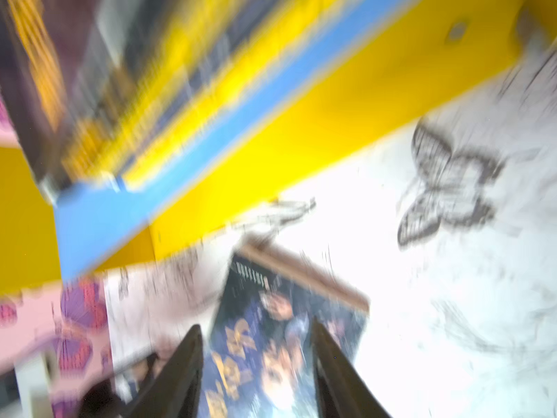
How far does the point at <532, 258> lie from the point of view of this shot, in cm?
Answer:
16.0 centimetres.
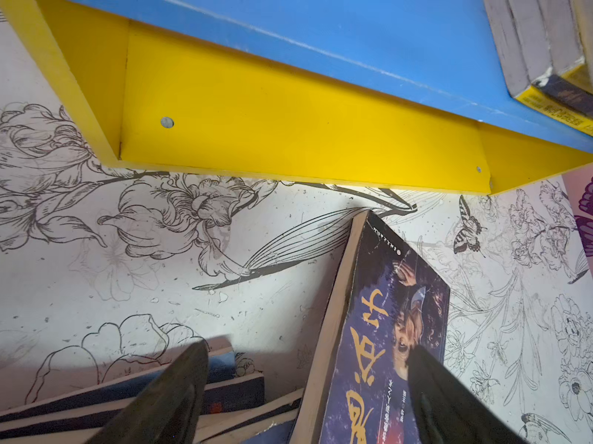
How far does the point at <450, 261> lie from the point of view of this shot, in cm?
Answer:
32.3 centimetres.
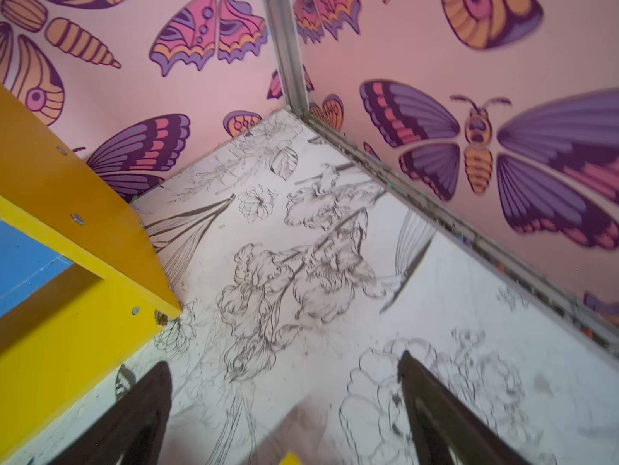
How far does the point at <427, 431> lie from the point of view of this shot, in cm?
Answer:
8.7 centimetres.
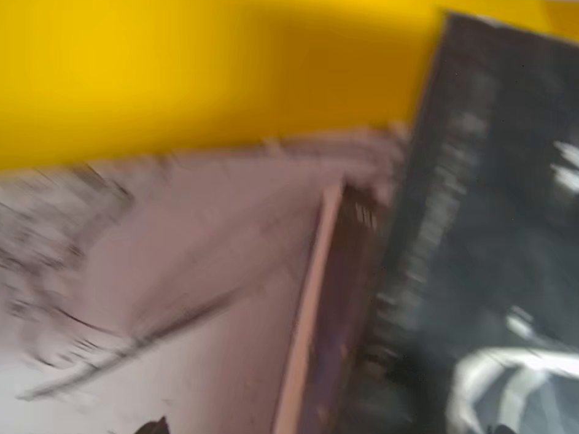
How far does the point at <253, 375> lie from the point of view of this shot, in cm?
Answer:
21.7 centimetres.
